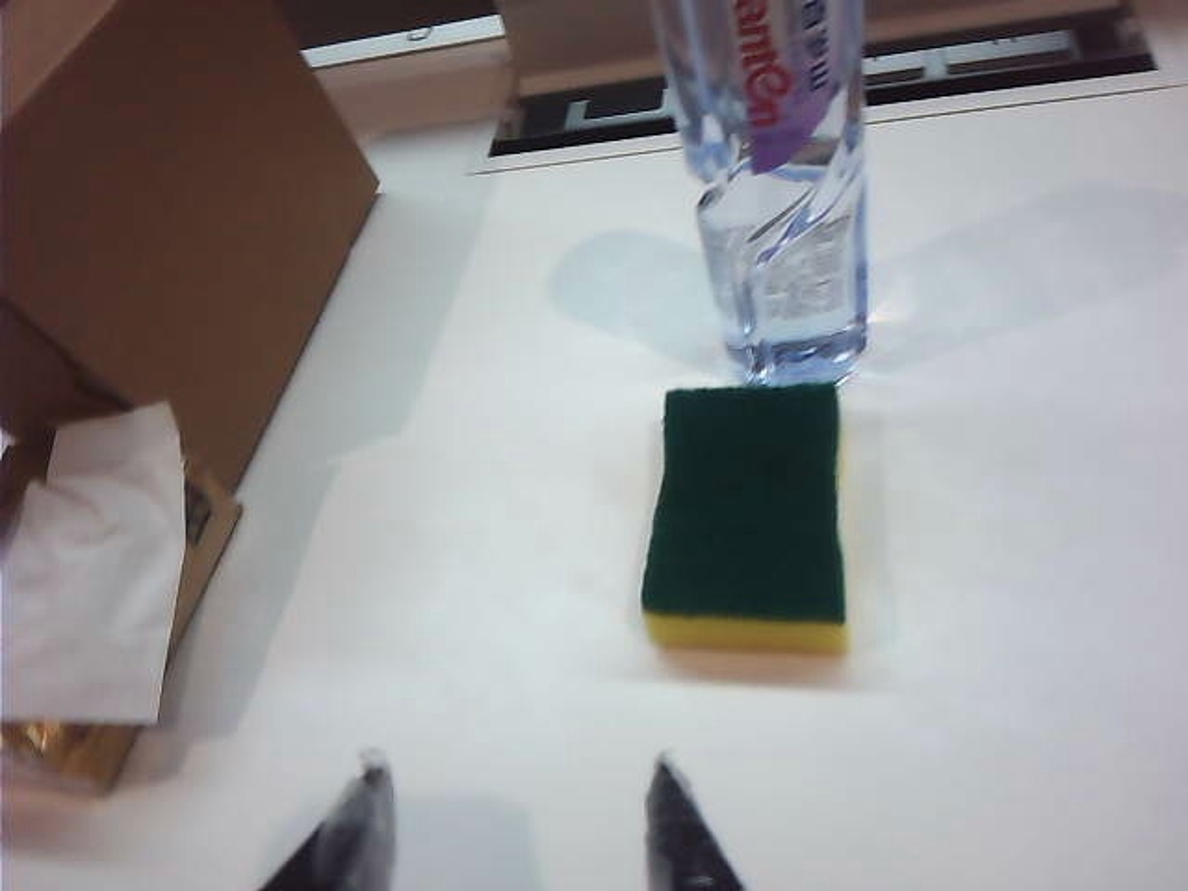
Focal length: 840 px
Input: How wide should I open the fingers to get around the sponge at column 745, row 555 in cm?
Output: 6.5 centimeters.
Input: How much length does the sponge at column 745, row 555 have in cm?
Output: 10.1 centimeters.
Input: how far away is the cardboard box at column 188, row 186 from the camera in this shot
Measure in cm.
Output: 38.5 centimeters.
